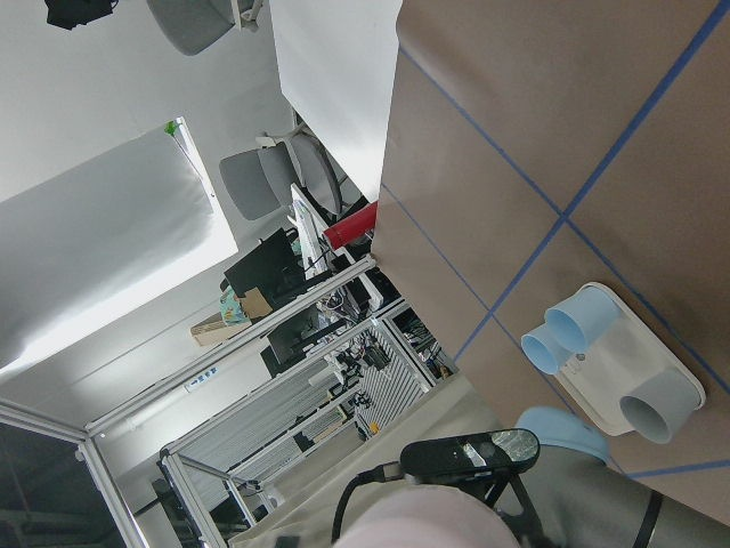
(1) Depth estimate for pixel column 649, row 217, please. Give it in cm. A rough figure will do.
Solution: 63 cm
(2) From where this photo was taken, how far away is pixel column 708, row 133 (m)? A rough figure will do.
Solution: 0.51 m
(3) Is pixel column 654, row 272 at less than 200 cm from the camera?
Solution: Yes
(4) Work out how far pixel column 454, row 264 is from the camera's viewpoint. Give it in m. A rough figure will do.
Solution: 1.14 m
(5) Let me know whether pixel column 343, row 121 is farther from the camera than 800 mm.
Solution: Yes
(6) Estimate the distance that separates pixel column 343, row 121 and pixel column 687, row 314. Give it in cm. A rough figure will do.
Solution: 108 cm
